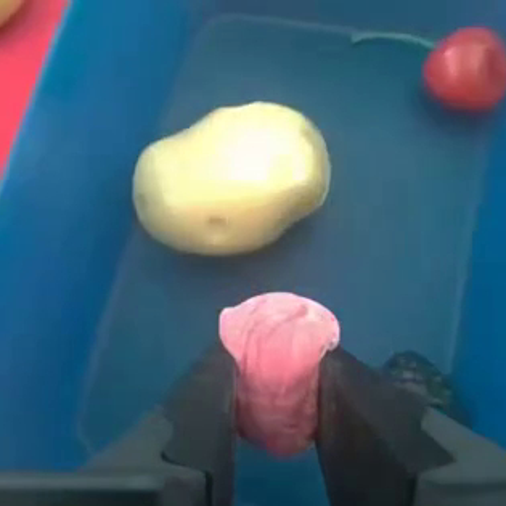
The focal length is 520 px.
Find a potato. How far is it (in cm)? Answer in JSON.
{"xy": [232, 177], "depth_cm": 14.3}
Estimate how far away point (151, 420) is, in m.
0.072
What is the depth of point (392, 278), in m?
0.166
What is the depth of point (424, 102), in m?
0.179
